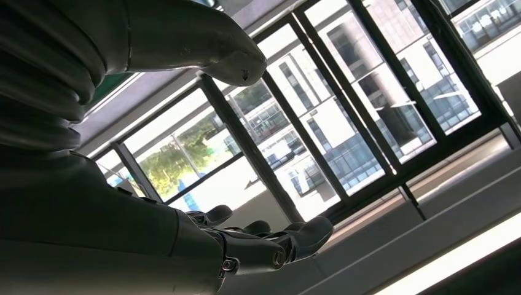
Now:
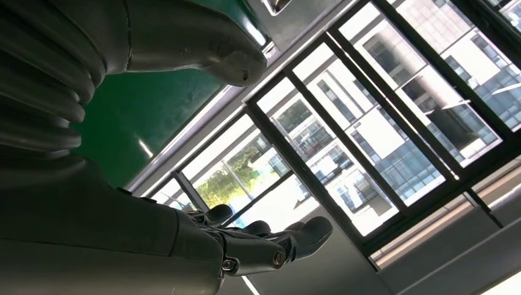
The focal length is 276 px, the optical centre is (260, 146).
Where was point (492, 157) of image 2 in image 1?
[426, 156]
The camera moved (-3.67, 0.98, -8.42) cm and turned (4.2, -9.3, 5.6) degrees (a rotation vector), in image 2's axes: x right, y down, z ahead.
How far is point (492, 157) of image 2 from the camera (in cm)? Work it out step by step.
Match in image 1: (426, 156)
Lens distortion: small
Without the rotation = (426, 156) rotated by (-4.2, 9.3, -5.6) degrees = (496, 158)
Disparity in x = 496 − 492 = 4 px, too small to triangulate
Depth ≈ 265.2 cm
